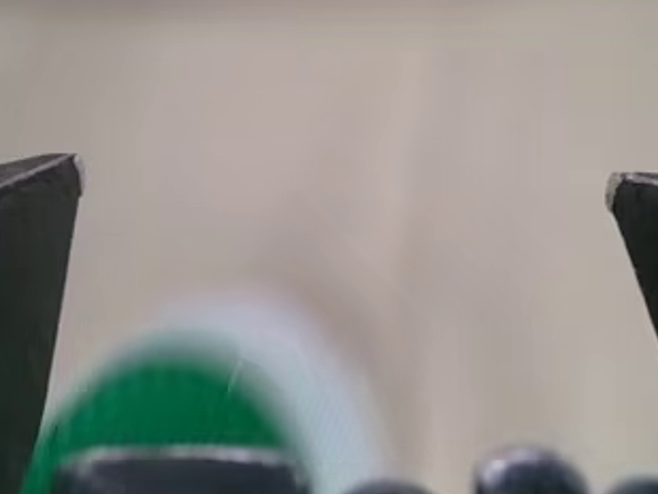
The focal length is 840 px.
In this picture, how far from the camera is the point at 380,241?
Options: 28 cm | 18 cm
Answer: 18 cm
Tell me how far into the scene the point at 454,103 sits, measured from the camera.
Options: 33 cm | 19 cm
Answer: 19 cm
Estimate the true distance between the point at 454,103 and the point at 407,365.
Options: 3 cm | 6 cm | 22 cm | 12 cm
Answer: 6 cm
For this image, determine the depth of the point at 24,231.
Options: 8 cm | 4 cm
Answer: 8 cm
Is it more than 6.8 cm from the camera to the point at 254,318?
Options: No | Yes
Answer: Yes
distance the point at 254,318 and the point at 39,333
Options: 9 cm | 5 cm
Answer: 9 cm
